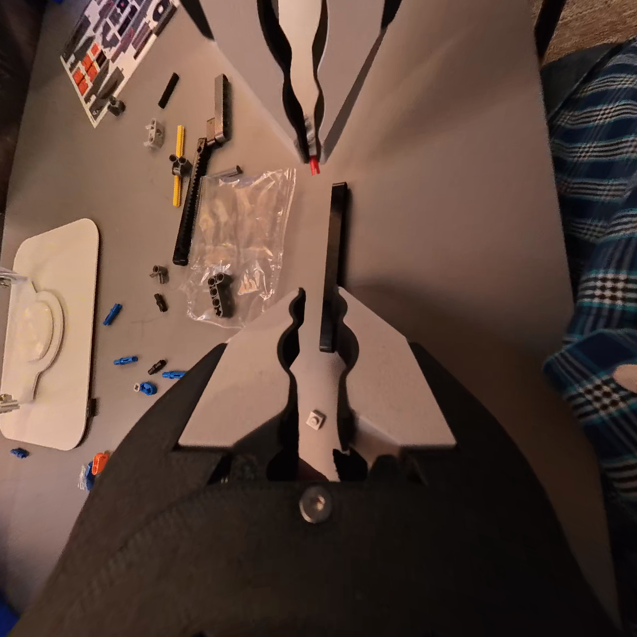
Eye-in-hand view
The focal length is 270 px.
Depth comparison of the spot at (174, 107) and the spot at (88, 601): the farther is the spot at (174, 107).
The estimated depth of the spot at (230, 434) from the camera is 6 centimeters.
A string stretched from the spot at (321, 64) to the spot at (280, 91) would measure 2 centimeters.
